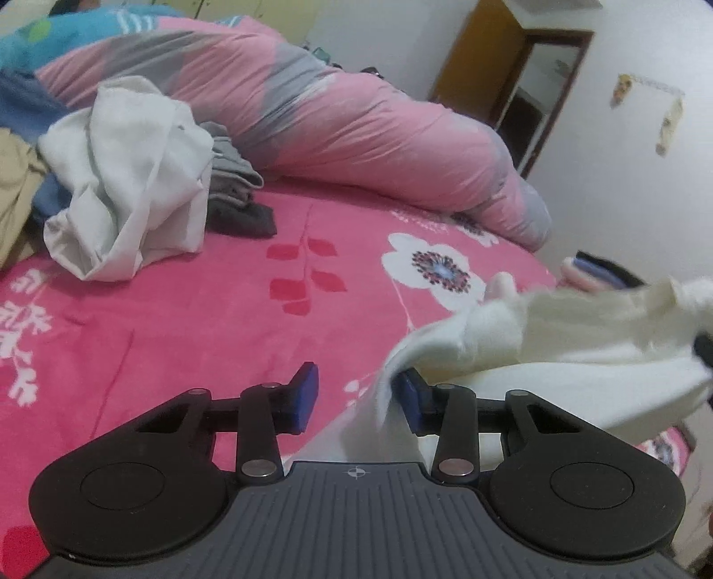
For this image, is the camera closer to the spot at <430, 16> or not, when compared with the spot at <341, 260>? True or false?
False.
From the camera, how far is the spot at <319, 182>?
67.3 centimetres.
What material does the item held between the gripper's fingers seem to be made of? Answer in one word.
fabric
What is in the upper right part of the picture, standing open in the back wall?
a wooden door
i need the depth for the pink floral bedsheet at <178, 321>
25.7 centimetres.
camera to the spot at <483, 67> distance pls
200.7 centimetres.
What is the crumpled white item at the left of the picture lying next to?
It is lying next to a small pile of folded grey clothes.
